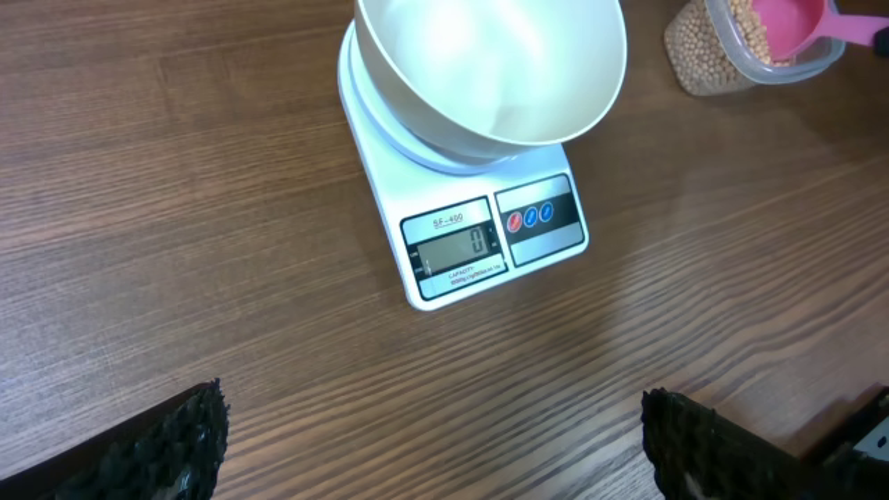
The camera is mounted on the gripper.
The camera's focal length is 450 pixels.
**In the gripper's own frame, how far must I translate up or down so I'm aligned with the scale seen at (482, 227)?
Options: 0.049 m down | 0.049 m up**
0.049 m down

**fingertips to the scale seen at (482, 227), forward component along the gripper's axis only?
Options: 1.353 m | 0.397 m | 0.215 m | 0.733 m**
0.215 m

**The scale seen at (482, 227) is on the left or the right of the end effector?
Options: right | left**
right

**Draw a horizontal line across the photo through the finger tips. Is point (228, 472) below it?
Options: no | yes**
yes

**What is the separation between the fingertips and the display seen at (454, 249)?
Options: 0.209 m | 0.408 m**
0.209 m

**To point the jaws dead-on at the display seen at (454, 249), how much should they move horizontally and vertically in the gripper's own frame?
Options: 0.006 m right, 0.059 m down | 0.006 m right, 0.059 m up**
0.006 m right, 0.059 m down

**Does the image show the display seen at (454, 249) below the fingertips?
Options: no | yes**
no

